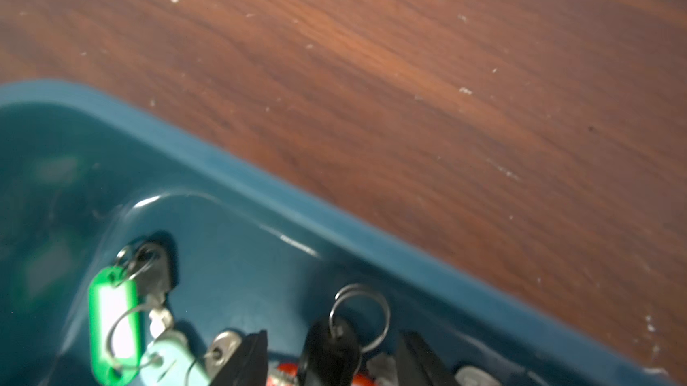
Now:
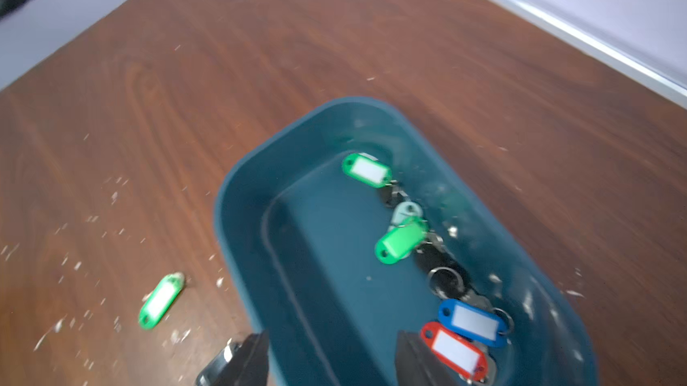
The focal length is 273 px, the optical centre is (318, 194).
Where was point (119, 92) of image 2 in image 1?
out of view
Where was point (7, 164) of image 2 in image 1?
out of view
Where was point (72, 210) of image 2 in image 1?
out of view
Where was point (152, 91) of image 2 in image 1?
out of view
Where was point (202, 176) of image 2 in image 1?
out of view
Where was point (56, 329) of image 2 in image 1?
out of view
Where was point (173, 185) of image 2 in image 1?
out of view
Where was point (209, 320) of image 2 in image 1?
out of view
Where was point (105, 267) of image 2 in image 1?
out of view
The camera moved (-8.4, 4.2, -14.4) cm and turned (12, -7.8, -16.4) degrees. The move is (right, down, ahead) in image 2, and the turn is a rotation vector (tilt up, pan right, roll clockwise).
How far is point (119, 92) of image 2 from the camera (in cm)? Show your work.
Same point in image 1: out of view, so can't triangulate
Estimated depth ≈ 37.6 cm
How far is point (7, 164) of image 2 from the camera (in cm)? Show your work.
Same point in image 1: out of view, so can't triangulate
Estimated depth ≈ 35.7 cm
